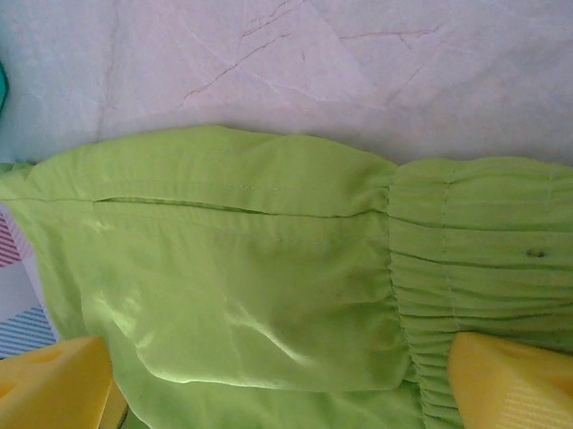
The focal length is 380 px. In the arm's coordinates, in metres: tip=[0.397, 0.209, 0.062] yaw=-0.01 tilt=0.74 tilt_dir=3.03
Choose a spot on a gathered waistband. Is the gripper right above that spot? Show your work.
Gathered waistband: at (483, 238)
Going straight down, the gripper lands at: (345, 300)
Error right in the image ≈ 0.031 m
Error up in the image ≈ 0.028 m
Image right, in the arm's axes = (cos(yaw), sin(yaw)) = (cos(-0.01), sin(-0.01)) = (1.000, -0.010)
Image up, in the arm's axes = (-sin(yaw), cos(yaw)) = (0.010, 1.000)
Move = error right × image right + error up × image up = 0.031 × (1.000, -0.010) + 0.028 × (0.010, 1.000) = (0.031, 0.028) m
Target = tip + move = (0.397, 0.209) + (0.031, 0.028) = (0.428, 0.237) m
Length of the move = √(0.031² + 0.028²) = 0.042 m
Lined up (within 0.02 m)? 0.042 ≥ 0.02, so no
